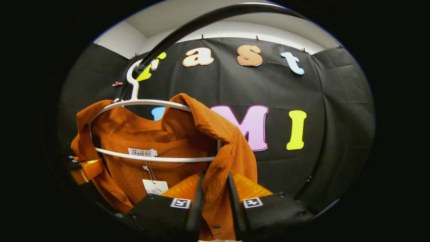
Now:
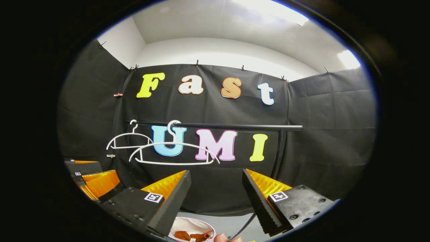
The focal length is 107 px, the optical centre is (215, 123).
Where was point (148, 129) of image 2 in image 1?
[148, 115]
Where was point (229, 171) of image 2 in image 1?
[261, 166]
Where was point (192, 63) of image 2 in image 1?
[197, 38]
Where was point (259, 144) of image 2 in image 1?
[297, 125]
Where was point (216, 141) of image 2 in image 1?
[239, 122]
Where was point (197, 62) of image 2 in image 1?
[202, 37]
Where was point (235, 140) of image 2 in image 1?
[267, 120]
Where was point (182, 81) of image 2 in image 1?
[187, 55]
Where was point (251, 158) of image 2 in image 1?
[288, 146]
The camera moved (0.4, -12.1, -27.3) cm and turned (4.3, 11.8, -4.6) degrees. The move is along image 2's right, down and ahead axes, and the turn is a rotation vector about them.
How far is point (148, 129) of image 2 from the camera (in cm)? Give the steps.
In image 1: (148, 115)
Lens distortion: too large to triangulate
Depth ≈ 80.3 cm
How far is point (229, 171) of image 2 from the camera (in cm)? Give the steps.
In image 1: (261, 166)
Lens distortion: too large to triangulate
Depth ≈ 84.6 cm
